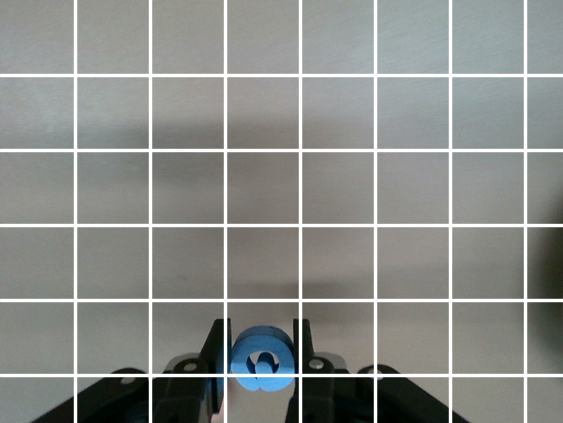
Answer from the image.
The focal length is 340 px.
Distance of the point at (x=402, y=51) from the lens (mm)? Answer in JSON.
{"result_mm": 158}
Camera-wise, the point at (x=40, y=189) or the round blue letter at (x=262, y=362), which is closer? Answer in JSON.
{"result": "round blue letter at (x=262, y=362)"}
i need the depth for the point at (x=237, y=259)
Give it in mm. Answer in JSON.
{"result_mm": 192}
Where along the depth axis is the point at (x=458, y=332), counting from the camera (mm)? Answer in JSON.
{"result_mm": 196}
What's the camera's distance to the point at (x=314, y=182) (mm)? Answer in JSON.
{"result_mm": 177}
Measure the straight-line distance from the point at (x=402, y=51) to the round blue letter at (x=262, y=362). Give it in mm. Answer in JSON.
{"result_mm": 156}
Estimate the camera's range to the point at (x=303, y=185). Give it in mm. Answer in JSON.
{"result_mm": 178}
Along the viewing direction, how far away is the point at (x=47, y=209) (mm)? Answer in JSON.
{"result_mm": 191}
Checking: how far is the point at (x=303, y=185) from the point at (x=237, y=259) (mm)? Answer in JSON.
{"result_mm": 56}
